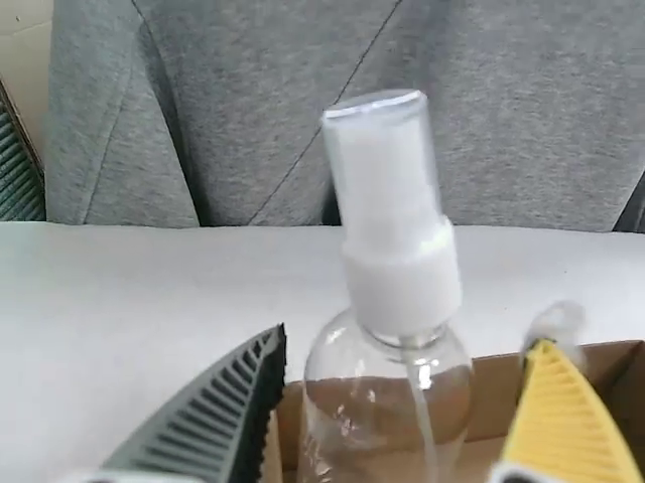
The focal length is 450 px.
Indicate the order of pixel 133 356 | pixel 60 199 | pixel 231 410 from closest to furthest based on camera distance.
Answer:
pixel 231 410 → pixel 133 356 → pixel 60 199

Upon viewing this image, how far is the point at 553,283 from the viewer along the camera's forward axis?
0.295 m

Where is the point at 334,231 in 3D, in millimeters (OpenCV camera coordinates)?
(7, -8, 320)

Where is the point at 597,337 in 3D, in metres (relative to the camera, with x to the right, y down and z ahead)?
(0.154, 0.053, 0.257)

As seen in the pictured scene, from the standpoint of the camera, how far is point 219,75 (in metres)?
0.260

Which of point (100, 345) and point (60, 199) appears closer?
point (100, 345)

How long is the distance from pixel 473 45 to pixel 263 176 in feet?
0.476

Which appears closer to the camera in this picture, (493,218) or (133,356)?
(133,356)

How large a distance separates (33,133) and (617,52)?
89.9 centimetres

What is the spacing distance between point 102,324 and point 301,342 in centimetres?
10.3

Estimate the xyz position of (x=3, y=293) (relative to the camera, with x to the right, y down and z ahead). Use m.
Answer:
(-0.173, 0.027, 0.247)

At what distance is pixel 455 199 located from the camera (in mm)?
315

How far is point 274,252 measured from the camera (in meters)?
0.297

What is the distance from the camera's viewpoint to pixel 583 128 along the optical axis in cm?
28.5

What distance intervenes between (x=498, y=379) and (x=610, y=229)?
24.2 cm

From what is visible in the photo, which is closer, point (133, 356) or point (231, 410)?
point (231, 410)

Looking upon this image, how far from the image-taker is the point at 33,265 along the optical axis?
0.267 m

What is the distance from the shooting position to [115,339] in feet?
0.746

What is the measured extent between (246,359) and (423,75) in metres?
0.207

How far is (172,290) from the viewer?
0.850 ft

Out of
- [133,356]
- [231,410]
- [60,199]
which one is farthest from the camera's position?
[60,199]

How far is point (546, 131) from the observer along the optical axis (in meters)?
0.284

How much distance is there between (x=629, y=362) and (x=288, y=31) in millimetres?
222
